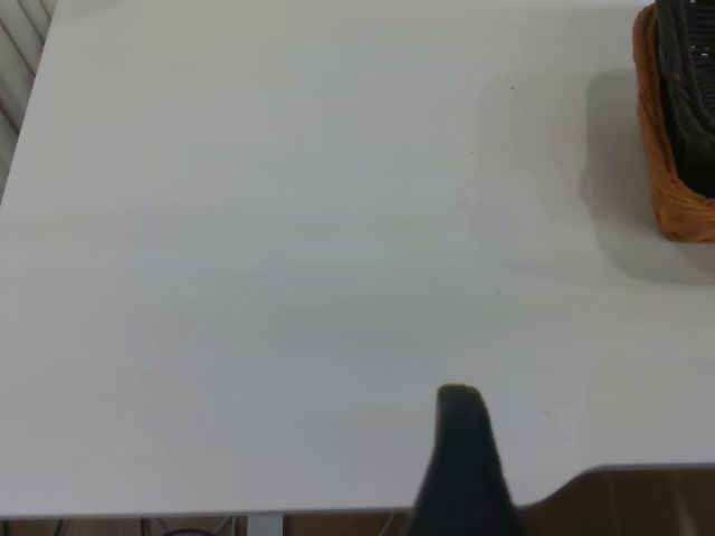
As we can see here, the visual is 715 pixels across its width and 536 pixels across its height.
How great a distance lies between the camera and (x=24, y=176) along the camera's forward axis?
57.0 centimetres

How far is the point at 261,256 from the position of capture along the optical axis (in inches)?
21.14

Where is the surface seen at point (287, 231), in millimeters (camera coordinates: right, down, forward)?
(-62, -36, 547)

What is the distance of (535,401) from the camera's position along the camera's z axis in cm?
48.5

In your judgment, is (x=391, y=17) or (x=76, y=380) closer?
(x=76, y=380)

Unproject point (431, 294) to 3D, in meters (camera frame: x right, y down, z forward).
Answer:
(0.051, 0.014, 0.523)

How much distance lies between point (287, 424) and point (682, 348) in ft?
0.95

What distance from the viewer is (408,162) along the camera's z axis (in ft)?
1.90

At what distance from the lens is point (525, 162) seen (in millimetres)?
579

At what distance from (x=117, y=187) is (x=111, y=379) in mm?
166

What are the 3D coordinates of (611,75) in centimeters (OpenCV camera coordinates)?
(22.2, -18.1, 62.2)

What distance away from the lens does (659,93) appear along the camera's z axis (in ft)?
1.68

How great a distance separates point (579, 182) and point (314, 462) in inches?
12.30

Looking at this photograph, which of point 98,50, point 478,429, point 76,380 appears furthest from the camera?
point 98,50

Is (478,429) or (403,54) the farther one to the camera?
(403,54)

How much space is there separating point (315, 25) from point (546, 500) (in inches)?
18.21

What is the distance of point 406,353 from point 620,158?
0.26m

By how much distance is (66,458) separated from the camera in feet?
1.53

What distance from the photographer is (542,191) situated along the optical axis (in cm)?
56.6

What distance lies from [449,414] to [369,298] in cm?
40.9

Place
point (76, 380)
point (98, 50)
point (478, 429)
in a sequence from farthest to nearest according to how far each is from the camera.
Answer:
point (98, 50), point (76, 380), point (478, 429)

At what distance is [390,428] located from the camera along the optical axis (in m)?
0.48

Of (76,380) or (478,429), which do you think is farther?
(76,380)
